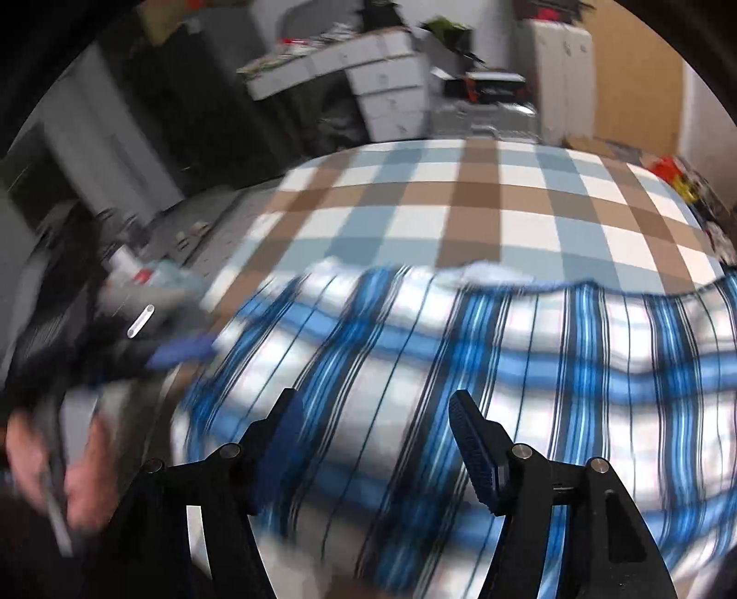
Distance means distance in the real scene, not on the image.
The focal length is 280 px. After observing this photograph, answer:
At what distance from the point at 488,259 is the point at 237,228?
1.380 m

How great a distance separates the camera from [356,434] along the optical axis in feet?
0.535

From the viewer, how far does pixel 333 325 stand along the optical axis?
0.214 metres

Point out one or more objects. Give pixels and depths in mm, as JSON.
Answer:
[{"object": "blue plaid shirt", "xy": [461, 369], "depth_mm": 169}]

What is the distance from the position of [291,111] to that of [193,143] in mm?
782

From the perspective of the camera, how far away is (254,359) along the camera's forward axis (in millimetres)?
213

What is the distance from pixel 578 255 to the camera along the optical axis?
0.217 m

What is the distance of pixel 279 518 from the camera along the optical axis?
5.44 inches

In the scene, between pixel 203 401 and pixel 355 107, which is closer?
pixel 203 401

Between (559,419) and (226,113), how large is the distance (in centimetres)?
190.9

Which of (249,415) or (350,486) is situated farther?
(249,415)

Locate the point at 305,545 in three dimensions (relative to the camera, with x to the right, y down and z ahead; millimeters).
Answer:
(-44, 139, 126)

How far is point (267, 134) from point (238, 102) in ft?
0.953

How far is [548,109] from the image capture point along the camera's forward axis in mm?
796

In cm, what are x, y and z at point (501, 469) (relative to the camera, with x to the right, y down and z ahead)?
(3.3, 4.1, 6.2)

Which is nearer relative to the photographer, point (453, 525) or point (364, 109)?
point (453, 525)

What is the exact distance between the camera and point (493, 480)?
0.061 m

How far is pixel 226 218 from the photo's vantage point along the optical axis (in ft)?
4.543
